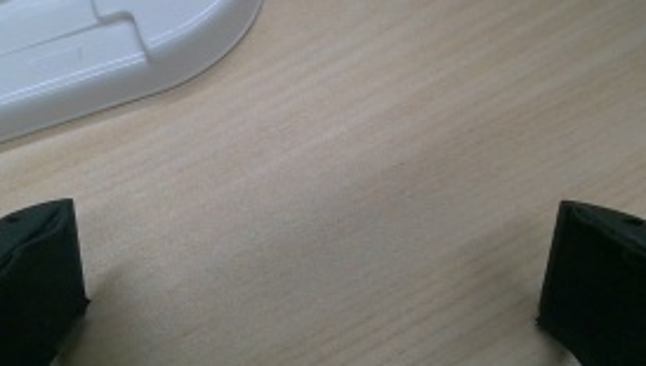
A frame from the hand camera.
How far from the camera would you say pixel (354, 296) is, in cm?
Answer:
10cm, roughly.
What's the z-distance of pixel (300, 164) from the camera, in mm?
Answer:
Roughly 114mm from the viewpoint.
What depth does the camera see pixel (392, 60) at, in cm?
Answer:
It's 13cm away.
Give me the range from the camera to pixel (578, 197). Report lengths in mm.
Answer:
Depth: 117mm.
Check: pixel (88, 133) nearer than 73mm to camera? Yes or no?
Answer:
no
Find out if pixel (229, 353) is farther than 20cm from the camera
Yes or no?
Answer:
no
